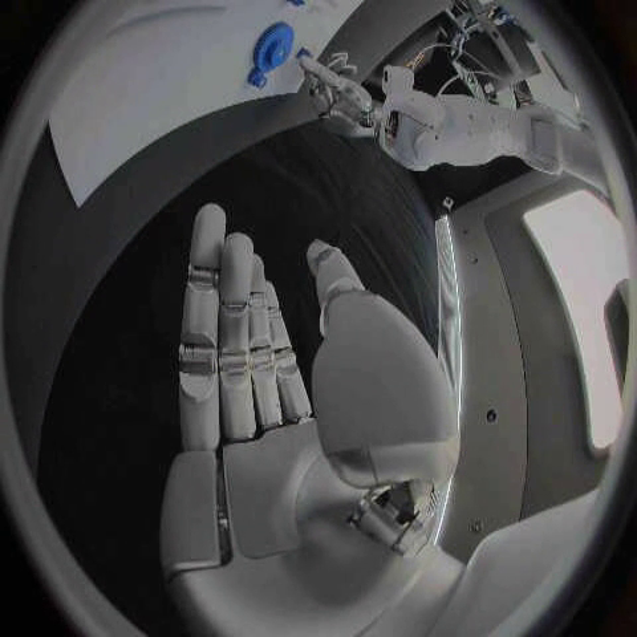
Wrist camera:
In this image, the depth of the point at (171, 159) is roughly 0.16 metres.
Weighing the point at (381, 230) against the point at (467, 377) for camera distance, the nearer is the point at (381, 230).
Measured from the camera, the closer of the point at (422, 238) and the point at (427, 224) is the point at (422, 238).
